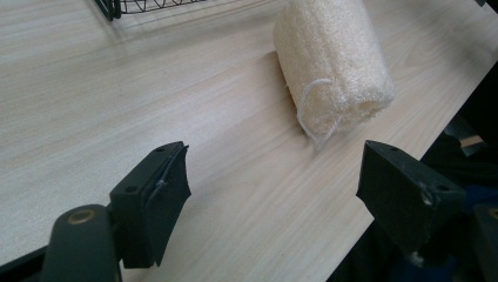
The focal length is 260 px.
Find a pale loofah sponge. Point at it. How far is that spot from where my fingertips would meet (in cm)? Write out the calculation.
Where the fingertips would meet: at (270, 158), depth ≈ 11.4 cm
Pale loofah sponge: at (336, 74), depth ≈ 14.2 cm
Forward = object depth − fingertip depth = 14.2 − 11.4 = 2.8 cm
Right of the fingertips ≈ 3.9 cm
Down from the fingertips ≈ -4.5 cm
Straight-line distance = √(forward² + right² + down²) = √(2.8² + 3.9² + (-4.5)²) = 6.6 cm
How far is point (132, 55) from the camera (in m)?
0.160
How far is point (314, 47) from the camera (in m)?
0.150
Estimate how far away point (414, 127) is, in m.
0.235
